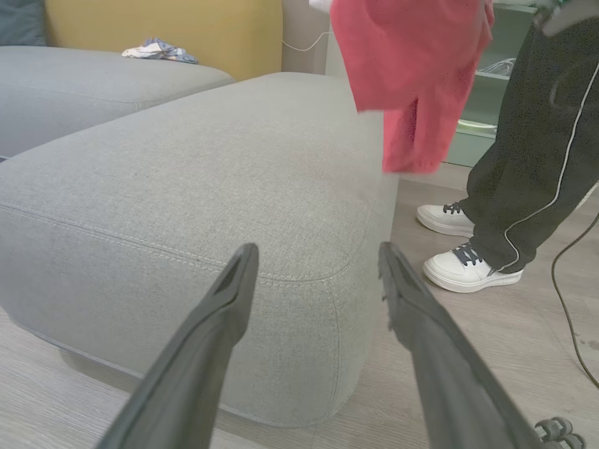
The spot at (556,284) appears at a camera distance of 78.0 centimeters.
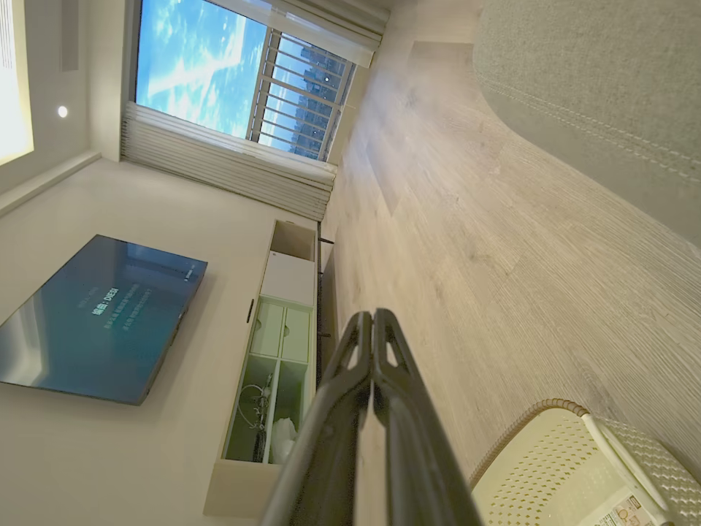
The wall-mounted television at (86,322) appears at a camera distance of 185.3 centimeters.
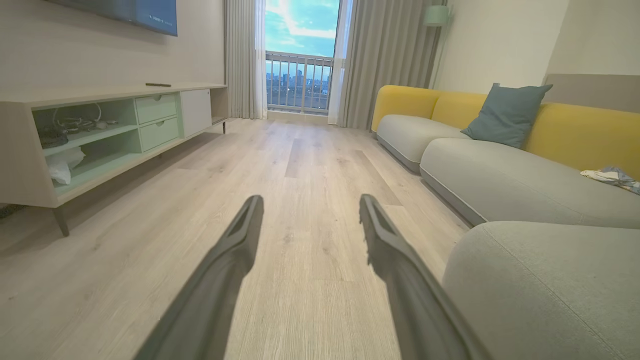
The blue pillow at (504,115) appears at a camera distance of 165.6 centimeters.
